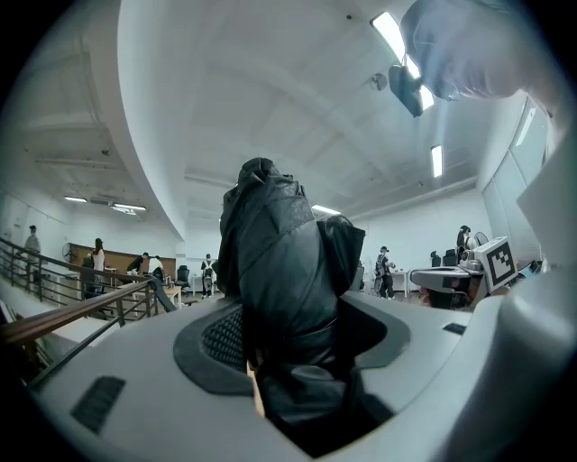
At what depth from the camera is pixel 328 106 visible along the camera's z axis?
1.817 m

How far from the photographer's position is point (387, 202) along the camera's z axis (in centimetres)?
402.8

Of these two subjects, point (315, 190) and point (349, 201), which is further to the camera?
point (349, 201)

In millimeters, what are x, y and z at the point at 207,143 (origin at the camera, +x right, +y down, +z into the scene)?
(-1604, -1681, 2199)

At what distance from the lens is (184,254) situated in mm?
4241

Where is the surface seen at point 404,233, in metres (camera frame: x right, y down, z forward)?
(3.805, 0.147, 3.700)

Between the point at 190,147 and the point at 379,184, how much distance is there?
5.472 metres

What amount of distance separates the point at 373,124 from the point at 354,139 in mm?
510

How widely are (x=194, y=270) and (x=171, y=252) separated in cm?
106.0

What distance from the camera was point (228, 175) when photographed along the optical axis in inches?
126.19

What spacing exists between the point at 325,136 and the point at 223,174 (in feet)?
8.424

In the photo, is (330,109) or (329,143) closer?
(330,109)

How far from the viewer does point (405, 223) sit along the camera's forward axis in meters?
3.715

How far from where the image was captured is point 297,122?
2.121m

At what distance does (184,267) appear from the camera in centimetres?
410.4

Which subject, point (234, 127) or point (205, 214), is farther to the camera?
point (205, 214)

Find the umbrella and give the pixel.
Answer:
[283, 297]

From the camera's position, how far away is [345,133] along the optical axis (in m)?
2.371
